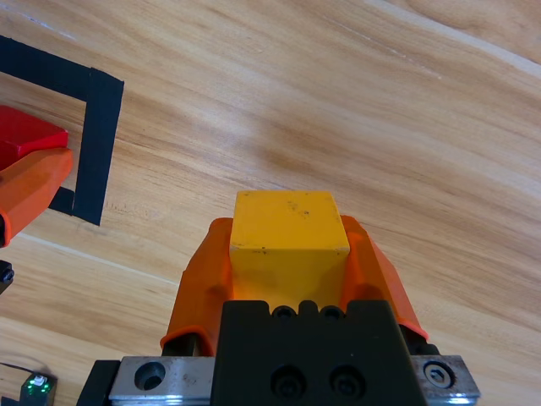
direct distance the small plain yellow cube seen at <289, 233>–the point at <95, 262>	19.0 centimeters
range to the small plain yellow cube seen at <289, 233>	12.1 centimeters
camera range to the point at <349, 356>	6.9 centimeters
